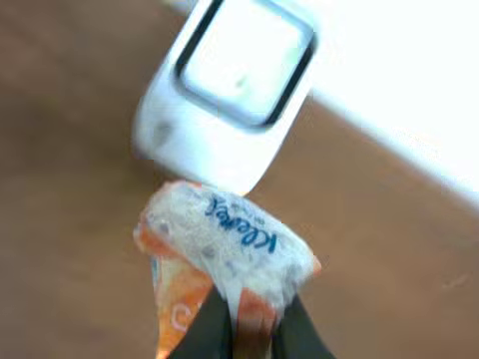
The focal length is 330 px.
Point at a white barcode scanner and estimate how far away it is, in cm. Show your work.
Location: (222, 101)
Opposite edges: (170, 50), (292, 120)
Size in the image = √((292 - 170)² + (120 - 50)²) = 141 px
Real size ≈ 9.1 cm
Depth = focal length × real size / size in the image = 330 × 9.1 / 141 = 21.3 cm
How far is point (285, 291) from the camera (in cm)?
7.8
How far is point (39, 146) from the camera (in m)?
0.230
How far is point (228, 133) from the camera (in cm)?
20.7
